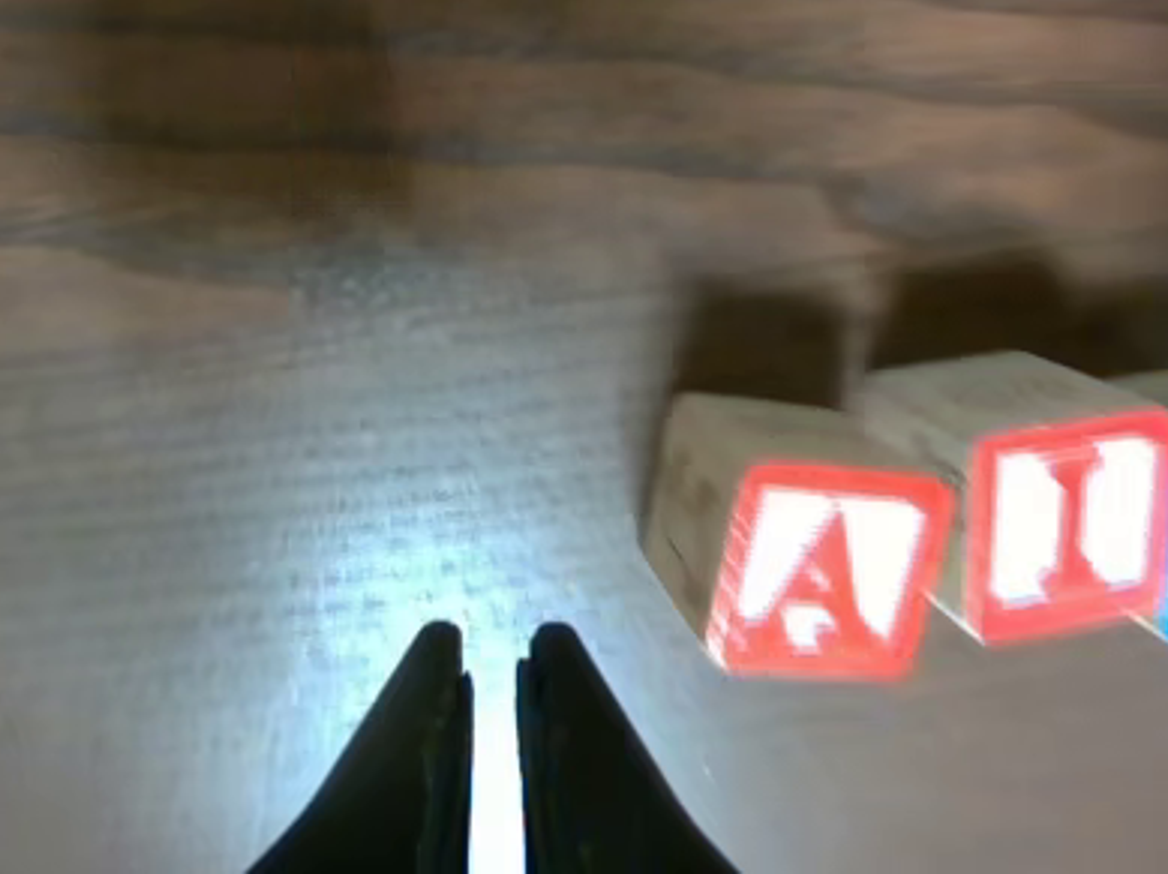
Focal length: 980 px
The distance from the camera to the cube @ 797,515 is 12.6 cm.
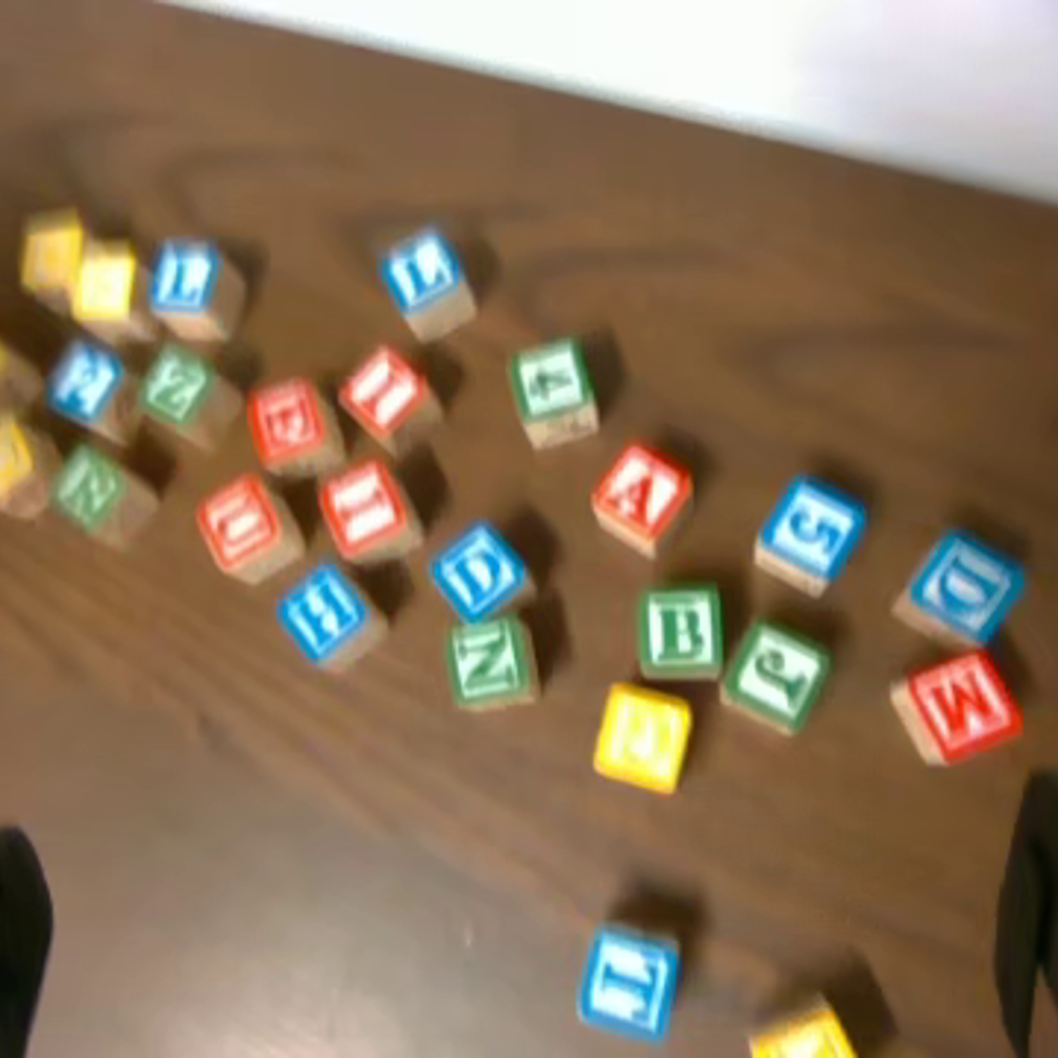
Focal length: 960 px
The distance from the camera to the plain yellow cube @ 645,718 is 35.1 cm.
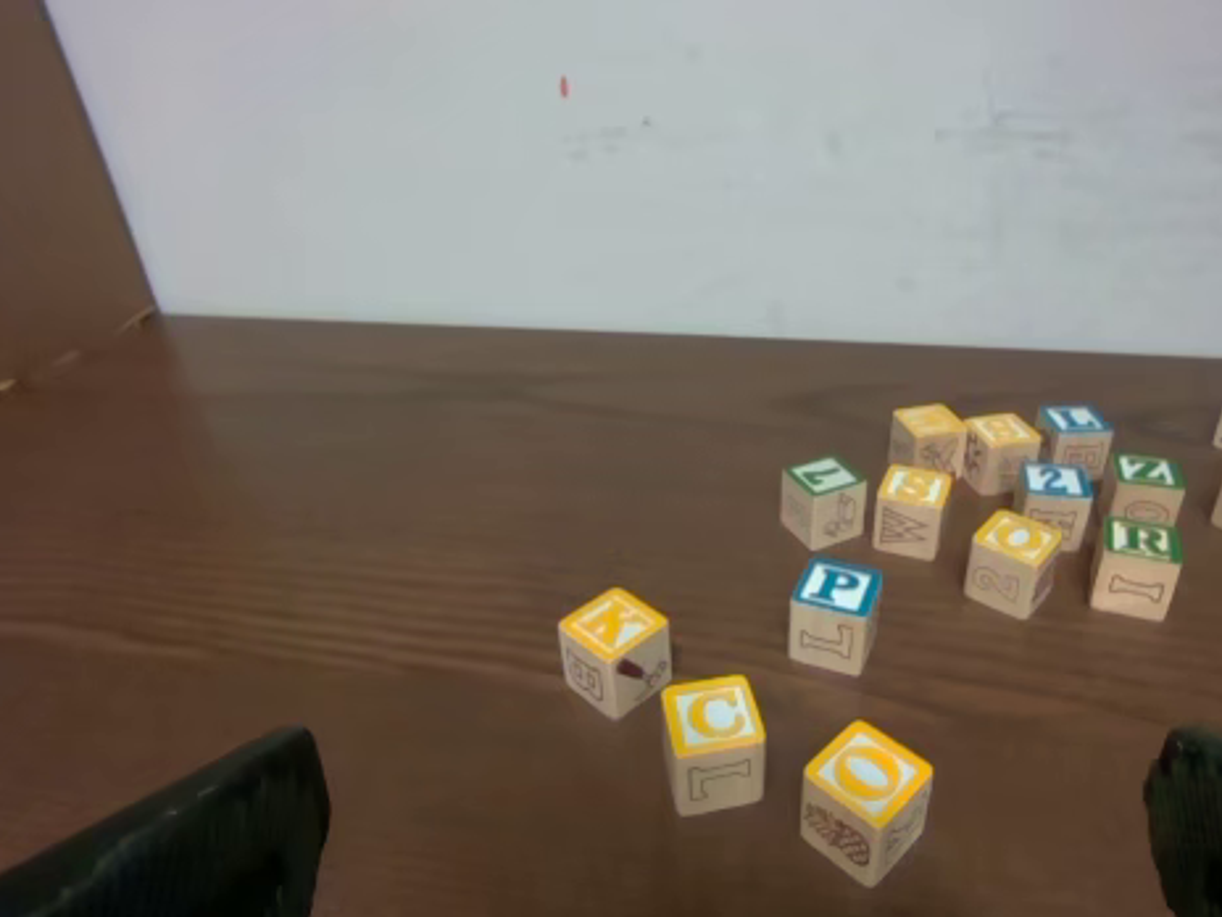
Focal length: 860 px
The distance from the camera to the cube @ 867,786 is 25.3 cm.
